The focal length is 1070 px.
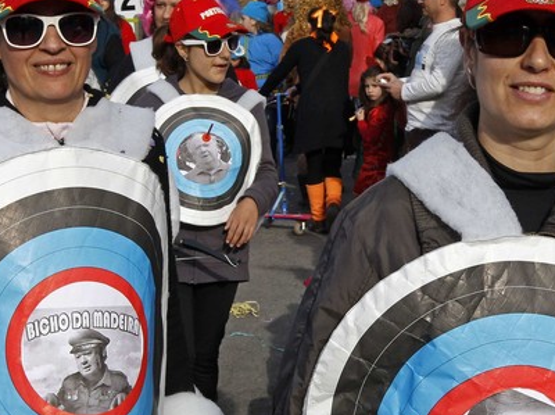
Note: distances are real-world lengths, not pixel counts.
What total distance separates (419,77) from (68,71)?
4958 millimetres

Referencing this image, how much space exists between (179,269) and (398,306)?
2.52m

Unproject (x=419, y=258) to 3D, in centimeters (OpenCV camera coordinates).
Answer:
(24, 9, 180)

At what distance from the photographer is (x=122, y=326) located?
2.26m

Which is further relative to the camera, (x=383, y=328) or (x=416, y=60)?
(x=416, y=60)

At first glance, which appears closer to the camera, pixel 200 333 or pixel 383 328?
pixel 383 328

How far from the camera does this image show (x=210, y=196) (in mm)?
4436

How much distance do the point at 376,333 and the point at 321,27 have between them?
8.21 metres

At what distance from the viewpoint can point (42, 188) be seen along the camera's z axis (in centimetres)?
226

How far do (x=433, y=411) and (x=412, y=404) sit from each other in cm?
4

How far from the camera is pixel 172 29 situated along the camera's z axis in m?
4.63

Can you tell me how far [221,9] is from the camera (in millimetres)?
4807

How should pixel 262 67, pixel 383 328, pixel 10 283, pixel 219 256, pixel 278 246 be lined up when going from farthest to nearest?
pixel 262 67 → pixel 278 246 → pixel 219 256 → pixel 10 283 → pixel 383 328

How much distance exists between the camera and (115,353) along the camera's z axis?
88.0 inches

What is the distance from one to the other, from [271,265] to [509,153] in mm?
6814

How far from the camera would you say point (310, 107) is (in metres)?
9.97

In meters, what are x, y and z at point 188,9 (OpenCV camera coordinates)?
(-0.39, -0.85, 4.62)

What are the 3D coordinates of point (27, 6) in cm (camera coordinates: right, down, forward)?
(-59, -48, 254)

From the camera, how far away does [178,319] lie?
8.85ft

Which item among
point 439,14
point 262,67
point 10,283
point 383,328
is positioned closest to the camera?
point 383,328

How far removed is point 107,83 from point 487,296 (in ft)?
15.2

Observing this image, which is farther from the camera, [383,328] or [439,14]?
[439,14]

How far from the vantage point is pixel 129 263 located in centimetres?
232
